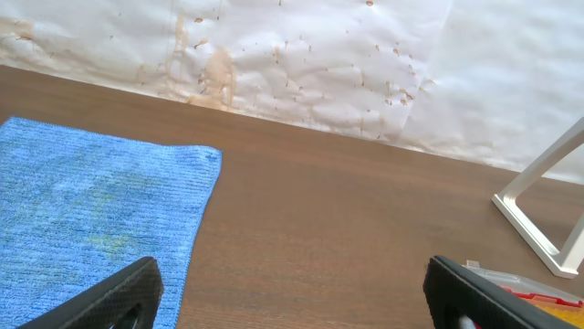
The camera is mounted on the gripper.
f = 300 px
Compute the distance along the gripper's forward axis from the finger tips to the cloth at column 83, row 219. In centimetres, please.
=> 16.0
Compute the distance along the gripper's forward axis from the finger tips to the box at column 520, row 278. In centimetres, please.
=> 21.1
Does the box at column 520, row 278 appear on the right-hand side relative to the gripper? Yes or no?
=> Yes
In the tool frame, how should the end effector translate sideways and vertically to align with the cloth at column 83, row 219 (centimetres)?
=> 21.8 left and 10.9 down
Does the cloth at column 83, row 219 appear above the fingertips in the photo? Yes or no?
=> Yes
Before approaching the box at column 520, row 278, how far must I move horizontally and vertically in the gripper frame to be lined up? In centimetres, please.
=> 28.0 right and 21.4 down
